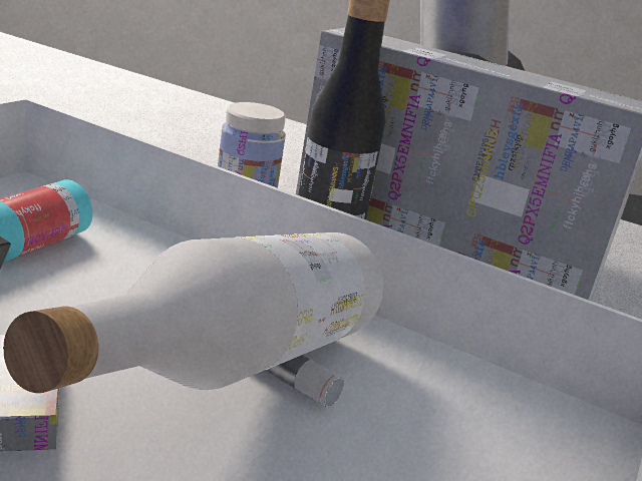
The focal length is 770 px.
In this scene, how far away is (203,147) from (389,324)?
15.99 inches

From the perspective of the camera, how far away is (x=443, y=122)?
61.8 cm

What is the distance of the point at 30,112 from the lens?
28.37 inches

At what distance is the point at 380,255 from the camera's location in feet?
1.914

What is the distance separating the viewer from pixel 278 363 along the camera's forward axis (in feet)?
1.381

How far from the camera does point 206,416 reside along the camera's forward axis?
457mm

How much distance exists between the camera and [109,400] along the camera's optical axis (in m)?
0.456

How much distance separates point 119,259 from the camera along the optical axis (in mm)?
617

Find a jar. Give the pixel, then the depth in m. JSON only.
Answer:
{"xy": [253, 141], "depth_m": 0.718}

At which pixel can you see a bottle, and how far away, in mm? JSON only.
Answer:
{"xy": [348, 117], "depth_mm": 588}

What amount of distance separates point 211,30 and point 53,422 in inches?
101.67

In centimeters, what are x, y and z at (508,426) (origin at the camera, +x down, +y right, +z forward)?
(12.0, 12.1, 49.7)

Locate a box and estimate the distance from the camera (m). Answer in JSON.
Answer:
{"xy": [499, 161], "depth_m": 0.606}

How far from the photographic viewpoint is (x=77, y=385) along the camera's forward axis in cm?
46.4

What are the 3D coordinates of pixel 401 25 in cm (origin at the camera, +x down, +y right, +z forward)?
(-80.1, 30.1, 286.0)

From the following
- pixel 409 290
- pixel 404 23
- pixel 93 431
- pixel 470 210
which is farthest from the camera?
pixel 404 23

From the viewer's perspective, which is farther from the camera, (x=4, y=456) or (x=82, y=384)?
(x=82, y=384)

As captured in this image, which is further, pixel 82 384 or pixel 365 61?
pixel 365 61

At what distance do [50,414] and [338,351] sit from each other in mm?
211

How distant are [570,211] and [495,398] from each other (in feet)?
0.536
